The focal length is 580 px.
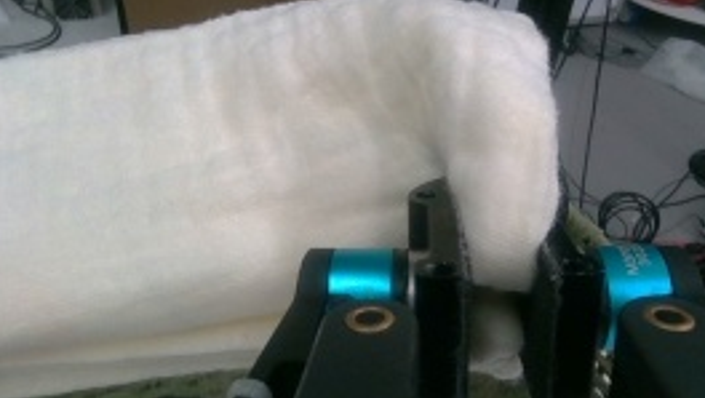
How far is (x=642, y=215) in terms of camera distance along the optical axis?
1436 millimetres

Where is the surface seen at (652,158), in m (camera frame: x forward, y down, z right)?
(1.674, -0.123, 0.917)

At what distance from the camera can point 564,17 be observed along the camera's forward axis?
1.124 m

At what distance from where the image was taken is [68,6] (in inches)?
71.13

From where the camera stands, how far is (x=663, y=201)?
1508mm

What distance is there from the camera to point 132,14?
5.230 feet

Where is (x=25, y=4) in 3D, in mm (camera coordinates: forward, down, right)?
(1844, -575, -955)

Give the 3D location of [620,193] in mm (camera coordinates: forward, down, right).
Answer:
(1509, -15, 733)

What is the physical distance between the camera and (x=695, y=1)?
7.476 feet

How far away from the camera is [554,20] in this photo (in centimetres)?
111.9

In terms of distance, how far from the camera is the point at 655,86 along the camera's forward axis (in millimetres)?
2022

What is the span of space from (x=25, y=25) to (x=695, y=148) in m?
2.035

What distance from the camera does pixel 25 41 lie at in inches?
66.77
